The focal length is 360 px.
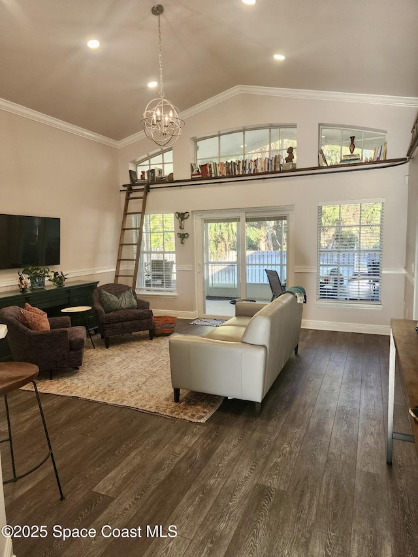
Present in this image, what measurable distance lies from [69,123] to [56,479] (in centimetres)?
538

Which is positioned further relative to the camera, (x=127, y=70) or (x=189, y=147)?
(x=189, y=147)

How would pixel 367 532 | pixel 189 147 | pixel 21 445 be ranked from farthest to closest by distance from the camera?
pixel 189 147 > pixel 21 445 > pixel 367 532

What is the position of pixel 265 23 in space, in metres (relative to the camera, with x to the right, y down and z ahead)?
(0.59, -2.65, 3.71)

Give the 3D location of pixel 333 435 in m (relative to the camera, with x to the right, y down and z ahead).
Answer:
(0.96, 1.21, 2.75)

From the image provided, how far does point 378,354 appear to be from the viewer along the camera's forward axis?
4.59 metres

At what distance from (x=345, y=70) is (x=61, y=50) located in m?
3.40

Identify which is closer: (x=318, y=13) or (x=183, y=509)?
(x=183, y=509)

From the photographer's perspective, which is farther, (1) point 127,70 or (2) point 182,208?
(2) point 182,208

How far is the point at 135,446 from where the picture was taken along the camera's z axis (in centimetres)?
265

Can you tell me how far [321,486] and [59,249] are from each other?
16.4 ft

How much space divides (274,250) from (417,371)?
4770mm

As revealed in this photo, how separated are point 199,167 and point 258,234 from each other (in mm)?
1665

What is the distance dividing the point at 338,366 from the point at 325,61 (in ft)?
11.9

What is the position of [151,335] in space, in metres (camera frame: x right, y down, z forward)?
(-0.88, 0.88, 5.44)

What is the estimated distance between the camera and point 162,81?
206 inches

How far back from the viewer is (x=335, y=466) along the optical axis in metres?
2.37

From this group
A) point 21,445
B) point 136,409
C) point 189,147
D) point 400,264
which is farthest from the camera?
point 189,147

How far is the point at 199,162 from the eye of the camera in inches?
266

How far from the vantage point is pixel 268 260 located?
632 cm

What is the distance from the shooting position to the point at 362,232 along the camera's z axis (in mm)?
5539

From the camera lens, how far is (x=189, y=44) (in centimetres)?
440

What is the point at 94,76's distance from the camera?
4.74 meters
